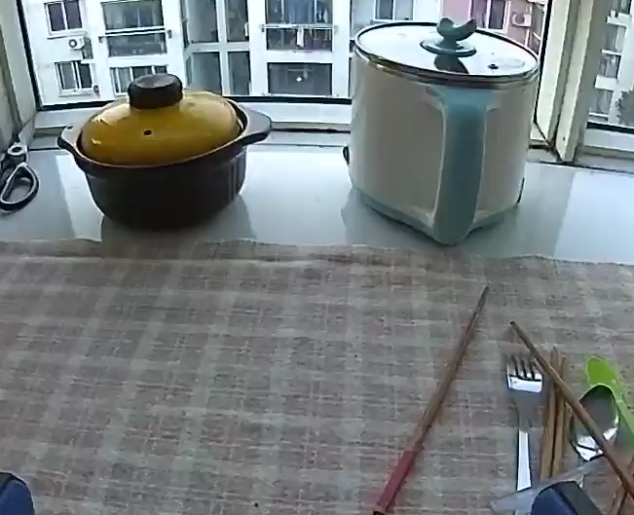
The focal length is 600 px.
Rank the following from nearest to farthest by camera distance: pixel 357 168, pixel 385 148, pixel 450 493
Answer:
1. pixel 450 493
2. pixel 385 148
3. pixel 357 168

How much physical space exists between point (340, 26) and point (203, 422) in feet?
1.593

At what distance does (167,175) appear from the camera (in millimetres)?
487

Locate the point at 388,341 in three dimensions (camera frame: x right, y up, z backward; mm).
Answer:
(52, -60, -429)

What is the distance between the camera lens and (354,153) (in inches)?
22.01

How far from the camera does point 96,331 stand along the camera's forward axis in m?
0.430

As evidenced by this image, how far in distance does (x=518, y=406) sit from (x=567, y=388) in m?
0.039

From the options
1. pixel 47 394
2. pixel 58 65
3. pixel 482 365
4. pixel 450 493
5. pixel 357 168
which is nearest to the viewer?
pixel 450 493

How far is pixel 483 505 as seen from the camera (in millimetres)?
323

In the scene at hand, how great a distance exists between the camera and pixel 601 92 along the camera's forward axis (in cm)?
67.8

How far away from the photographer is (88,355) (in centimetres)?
41.0

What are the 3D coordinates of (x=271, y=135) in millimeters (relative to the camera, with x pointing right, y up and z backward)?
(-52, 141, -685)

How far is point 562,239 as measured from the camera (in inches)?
21.45

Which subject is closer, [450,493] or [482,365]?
[450,493]

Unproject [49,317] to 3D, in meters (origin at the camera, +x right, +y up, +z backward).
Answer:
(-0.211, -0.045, -0.439)

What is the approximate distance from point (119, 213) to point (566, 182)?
476 mm

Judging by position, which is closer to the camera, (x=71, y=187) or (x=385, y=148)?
(x=385, y=148)

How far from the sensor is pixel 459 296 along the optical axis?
0.470 m

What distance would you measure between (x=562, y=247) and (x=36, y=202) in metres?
0.526

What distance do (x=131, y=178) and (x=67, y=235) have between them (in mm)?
104

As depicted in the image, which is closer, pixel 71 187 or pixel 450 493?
pixel 450 493

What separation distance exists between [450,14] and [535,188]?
0.728ft

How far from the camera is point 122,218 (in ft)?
1.720
